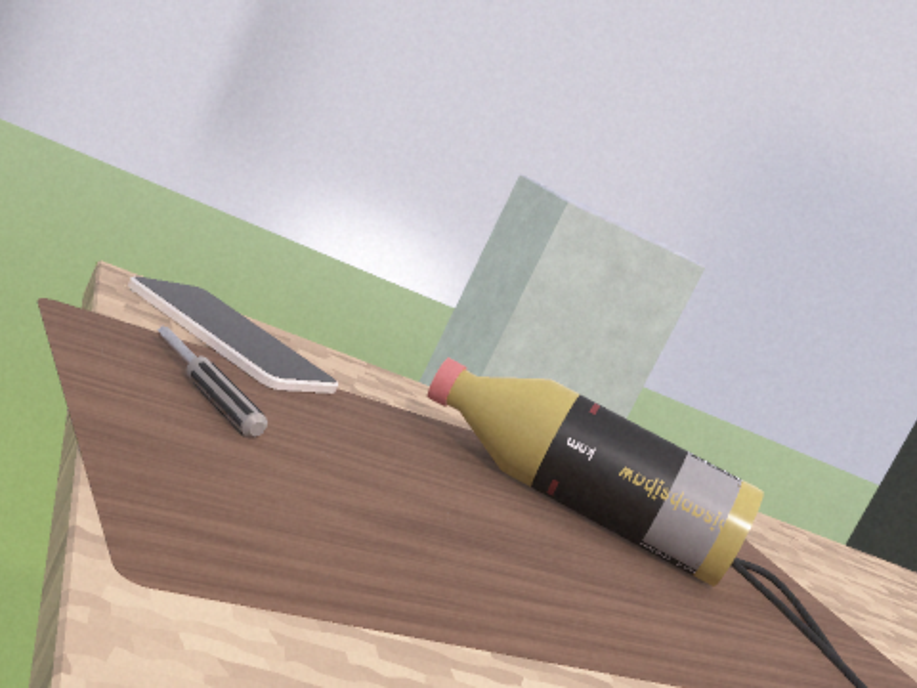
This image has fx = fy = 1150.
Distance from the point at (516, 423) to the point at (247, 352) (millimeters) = 172
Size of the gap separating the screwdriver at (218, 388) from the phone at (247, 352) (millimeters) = 39
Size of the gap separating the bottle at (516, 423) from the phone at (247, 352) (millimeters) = 58
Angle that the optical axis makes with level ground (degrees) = 10
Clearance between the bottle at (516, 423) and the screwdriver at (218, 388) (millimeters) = 158
